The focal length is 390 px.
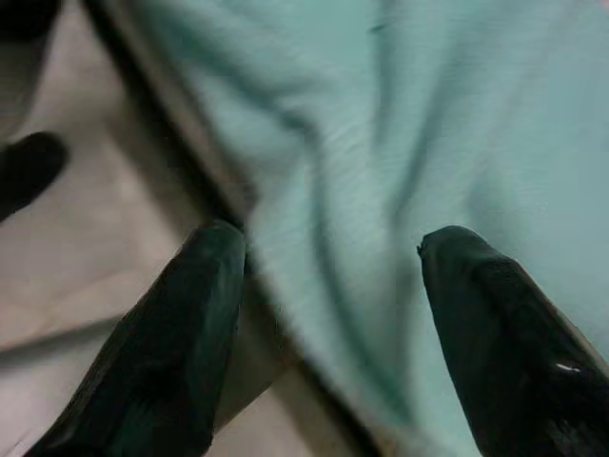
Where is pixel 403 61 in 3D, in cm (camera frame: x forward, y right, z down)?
(12.2, 3.1, -5.2)

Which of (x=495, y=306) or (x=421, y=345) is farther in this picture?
(x=421, y=345)

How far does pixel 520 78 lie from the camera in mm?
134

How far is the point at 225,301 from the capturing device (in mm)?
79

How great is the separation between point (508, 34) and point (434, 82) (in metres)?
0.036

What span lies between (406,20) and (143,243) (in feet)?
1.748

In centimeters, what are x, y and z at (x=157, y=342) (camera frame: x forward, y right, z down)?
(5.9, -2.3, 1.8)

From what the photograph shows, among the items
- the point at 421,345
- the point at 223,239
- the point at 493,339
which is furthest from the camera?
the point at 421,345

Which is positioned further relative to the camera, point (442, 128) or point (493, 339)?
point (442, 128)

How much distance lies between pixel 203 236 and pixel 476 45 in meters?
0.108

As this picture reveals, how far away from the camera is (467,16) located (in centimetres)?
12.7

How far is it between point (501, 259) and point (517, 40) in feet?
0.318

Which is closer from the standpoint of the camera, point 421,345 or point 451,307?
point 451,307

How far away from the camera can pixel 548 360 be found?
0.058m

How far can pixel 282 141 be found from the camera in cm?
13.1

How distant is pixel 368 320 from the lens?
0.124 m

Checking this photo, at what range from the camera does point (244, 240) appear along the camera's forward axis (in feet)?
0.331

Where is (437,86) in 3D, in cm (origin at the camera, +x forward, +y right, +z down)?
(12.3, 4.2, -4.5)

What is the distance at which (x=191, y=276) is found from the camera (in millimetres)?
72

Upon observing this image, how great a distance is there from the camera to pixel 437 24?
0.409 feet

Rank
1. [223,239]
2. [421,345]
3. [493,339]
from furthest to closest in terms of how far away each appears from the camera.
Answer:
1. [421,345]
2. [223,239]
3. [493,339]

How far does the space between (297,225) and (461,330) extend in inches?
2.60
